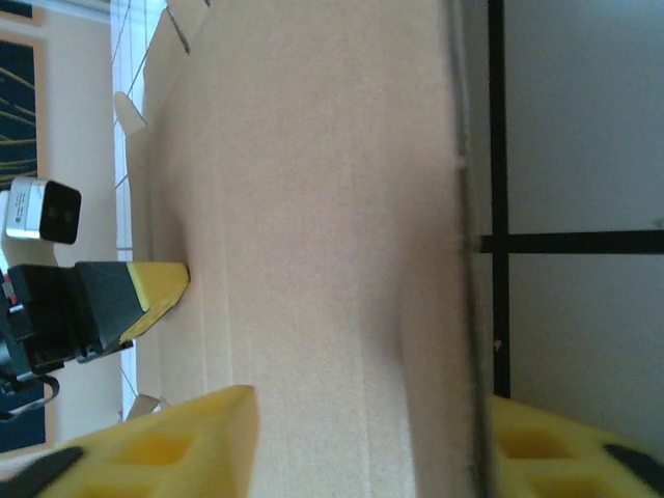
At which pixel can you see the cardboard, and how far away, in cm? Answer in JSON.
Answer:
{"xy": [322, 208], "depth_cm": 14.4}

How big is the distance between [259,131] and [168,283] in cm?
14.6

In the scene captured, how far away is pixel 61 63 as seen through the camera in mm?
682

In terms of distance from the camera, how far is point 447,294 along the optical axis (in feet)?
0.321

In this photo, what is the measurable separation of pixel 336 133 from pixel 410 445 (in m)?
0.097

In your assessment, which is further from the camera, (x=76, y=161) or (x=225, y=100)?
(x=76, y=161)

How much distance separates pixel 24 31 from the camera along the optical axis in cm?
65.9

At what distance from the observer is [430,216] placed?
0.102m

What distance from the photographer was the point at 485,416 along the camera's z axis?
0.071m

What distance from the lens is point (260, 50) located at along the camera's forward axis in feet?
0.601

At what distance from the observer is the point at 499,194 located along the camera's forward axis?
0.087 m

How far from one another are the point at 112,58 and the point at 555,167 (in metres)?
0.759

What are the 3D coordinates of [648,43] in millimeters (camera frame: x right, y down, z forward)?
(50, -33, 65)

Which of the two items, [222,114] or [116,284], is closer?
[222,114]

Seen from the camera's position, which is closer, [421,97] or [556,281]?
[556,281]

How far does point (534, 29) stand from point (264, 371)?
166 millimetres

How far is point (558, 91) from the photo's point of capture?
7.6 cm

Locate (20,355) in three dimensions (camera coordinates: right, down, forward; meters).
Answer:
(-0.187, 0.061, 0.243)
